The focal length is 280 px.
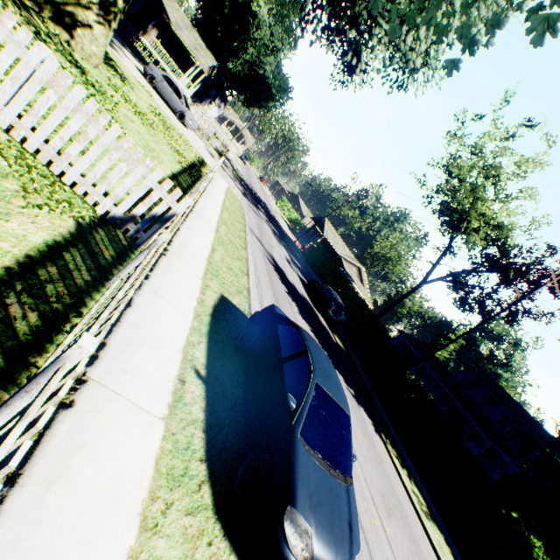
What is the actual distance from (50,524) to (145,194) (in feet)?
24.0

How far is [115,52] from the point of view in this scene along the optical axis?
17703mm

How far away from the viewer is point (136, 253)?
5.58 meters

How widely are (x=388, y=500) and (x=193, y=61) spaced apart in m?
58.0

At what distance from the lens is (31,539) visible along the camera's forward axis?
2.02 metres

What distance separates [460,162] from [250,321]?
2694 centimetres

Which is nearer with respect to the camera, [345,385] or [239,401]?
[239,401]

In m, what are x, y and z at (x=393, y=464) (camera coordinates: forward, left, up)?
(11.41, -4.62, -7.51)

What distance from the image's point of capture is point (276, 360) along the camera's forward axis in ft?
17.0

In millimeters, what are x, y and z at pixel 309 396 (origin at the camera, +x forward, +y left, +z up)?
(4414, -462, -1841)

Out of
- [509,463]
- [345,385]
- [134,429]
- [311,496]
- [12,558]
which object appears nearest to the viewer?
[12,558]

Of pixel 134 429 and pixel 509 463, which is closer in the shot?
pixel 134 429

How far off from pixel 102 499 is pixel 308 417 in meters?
2.64

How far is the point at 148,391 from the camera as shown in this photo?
143 inches

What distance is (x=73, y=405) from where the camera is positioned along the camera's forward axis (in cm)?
280

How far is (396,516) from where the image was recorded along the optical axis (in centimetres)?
823

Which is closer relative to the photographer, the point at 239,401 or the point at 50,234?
the point at 50,234

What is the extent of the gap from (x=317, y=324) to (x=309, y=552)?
13.6 meters

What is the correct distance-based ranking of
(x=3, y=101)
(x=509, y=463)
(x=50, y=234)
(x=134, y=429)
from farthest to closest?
(x=509, y=463)
(x=3, y=101)
(x=50, y=234)
(x=134, y=429)

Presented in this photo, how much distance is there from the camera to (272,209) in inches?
1889

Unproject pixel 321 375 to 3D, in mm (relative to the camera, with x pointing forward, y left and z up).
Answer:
(4934, -732, -1688)

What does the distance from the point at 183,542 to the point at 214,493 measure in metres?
0.68

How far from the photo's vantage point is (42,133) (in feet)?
15.1
